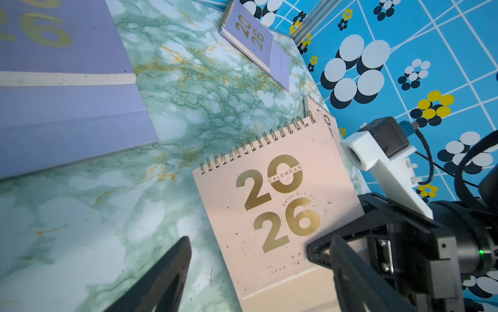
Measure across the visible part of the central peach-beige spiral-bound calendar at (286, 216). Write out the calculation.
Physical span: about 14.2 cm
Edges: (217, 242), (354, 192)
Apparent span = sqrt((354 - 217)^2 + (242 - 192)^2) = 146 px
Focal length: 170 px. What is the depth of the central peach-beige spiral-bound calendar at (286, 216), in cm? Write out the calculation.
Depth = focal length * physical span / apparent span = 170 * 14.2 / 146 = 16.5 cm
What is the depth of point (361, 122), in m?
0.636
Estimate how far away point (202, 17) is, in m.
0.352
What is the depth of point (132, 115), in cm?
20.2
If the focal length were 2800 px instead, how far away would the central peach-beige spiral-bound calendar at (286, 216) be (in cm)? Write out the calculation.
Depth = focal length * physical span / apparent span = 2800 * 14.2 / 146 = 272.3 cm
